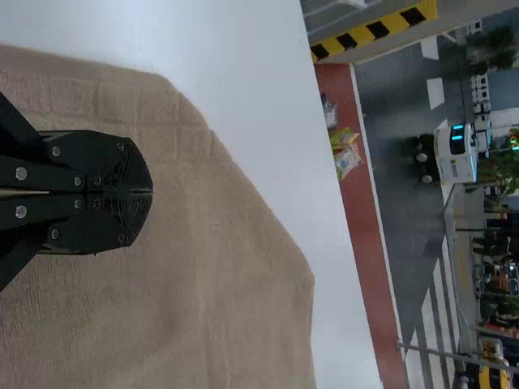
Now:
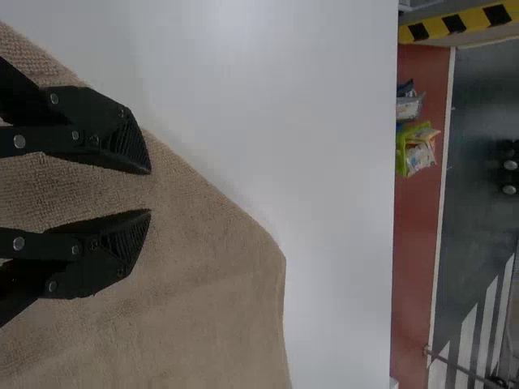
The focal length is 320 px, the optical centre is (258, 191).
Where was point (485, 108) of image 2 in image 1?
[389, 112]
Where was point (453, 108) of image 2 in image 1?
[364, 114]
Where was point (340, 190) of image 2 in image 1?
[289, 162]
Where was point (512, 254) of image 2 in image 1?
[444, 237]
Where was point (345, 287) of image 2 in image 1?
[315, 260]
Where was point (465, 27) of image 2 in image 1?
[355, 43]
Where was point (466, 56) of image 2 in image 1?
[363, 70]
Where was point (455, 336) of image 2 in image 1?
[419, 322]
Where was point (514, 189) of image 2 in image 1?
[430, 177]
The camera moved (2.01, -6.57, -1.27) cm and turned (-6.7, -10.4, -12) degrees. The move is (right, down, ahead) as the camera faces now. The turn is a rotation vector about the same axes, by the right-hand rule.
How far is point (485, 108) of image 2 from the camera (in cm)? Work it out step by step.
Match in image 1: (389, 112)
Lens distortion: small
With the camera's turn undone = (389, 112) rotated by (6.7, 10.4, 12) degrees = (489, 101)
Parallax in y = 101 - 108 = -7 px, too small to triangulate
Depth ≈ 321.8 cm
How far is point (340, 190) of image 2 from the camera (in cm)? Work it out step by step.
Match in image 1: (289, 162)
Lens distortion: small
With the camera's turn undone = (289, 162) rotated by (6.7, 10.4, 12) degrees = (360, 136)
Parallax in y = 136 - 190 = -54 px
Pixels from centre = 136 - 191 = -55 px
Depth = (focal length · move down - pixels from centre · move ahead) / parallax = (320 · (-6.57) - (-55) · (-1.27)) / (-54) = (-2102.4 - 69.85) / (-54) = -2172.25 / (-54) = 40.2 cm
